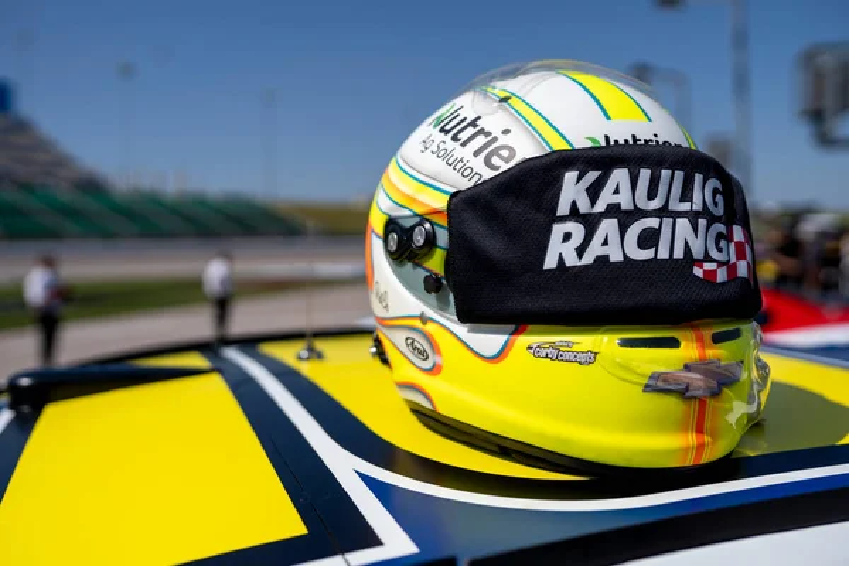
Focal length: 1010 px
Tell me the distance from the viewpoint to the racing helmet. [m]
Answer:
0.677
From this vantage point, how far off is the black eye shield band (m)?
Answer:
0.677
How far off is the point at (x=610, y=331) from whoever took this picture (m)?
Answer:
0.673
